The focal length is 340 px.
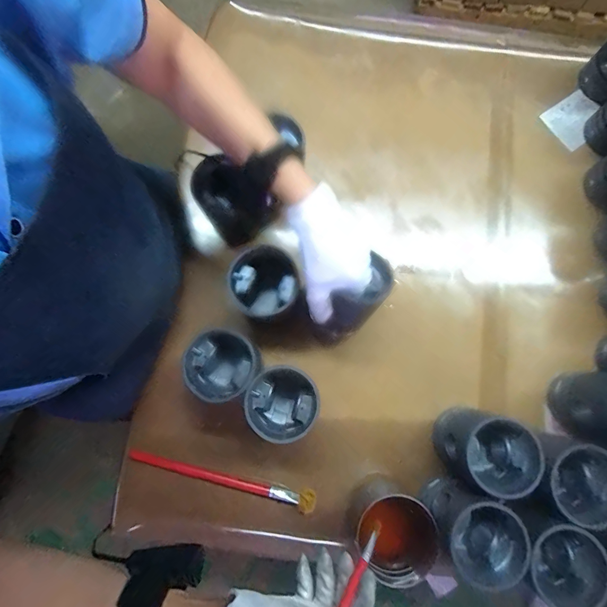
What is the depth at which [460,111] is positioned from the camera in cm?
63.3

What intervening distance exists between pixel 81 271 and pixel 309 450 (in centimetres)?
41.6

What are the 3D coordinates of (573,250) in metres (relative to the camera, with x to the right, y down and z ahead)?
(0.447, -0.088, 0.567)

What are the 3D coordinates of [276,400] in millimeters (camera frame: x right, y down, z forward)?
(-38, 139, 487)

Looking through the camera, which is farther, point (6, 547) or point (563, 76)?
point (563, 76)

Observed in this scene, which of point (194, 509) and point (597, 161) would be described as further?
point (597, 161)

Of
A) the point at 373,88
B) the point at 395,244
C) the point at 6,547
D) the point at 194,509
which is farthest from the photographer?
the point at 373,88

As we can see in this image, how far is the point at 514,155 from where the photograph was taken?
62.2 centimetres

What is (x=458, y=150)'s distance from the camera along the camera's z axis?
2.043 ft

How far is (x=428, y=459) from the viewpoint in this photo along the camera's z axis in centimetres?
50.6

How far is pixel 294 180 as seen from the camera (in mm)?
357

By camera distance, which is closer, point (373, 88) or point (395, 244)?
point (395, 244)

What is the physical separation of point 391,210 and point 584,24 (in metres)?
1.822

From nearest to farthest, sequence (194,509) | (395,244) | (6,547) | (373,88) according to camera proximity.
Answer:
(6,547), (194,509), (395,244), (373,88)

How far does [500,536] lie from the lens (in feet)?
1.386

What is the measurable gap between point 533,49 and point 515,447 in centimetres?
72.3

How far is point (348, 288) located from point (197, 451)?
1.121ft

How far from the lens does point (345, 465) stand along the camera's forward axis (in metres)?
0.535

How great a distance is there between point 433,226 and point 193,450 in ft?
1.734

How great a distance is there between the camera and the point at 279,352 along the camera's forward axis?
0.534 meters

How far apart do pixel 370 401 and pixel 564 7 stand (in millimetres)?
2035

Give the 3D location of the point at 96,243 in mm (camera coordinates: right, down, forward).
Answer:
(-197, -57, 325)

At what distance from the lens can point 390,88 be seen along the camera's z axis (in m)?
0.631
